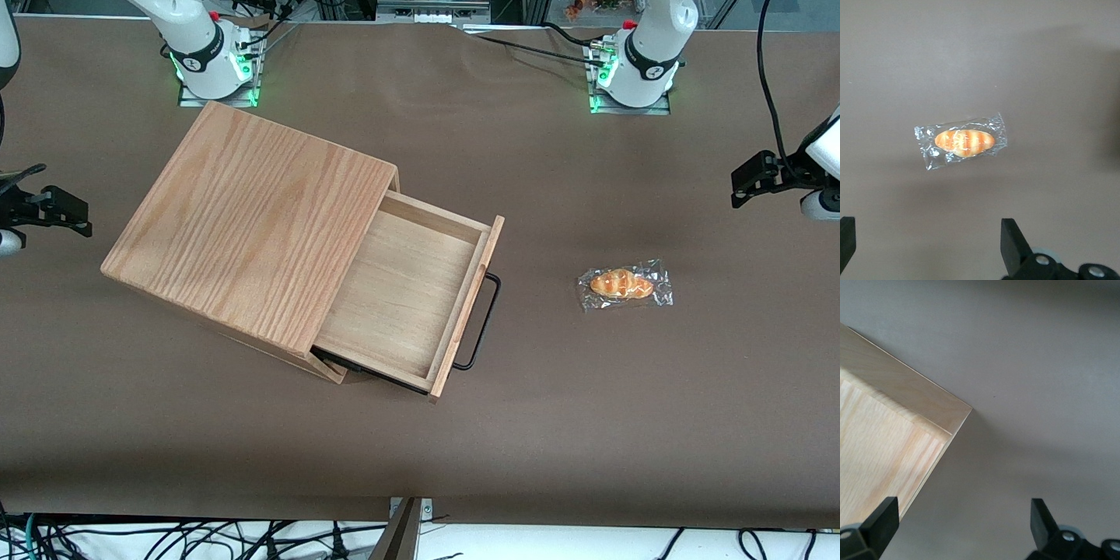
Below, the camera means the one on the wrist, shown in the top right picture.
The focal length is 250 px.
tool tip to the roll @ (963, 140): 41 cm
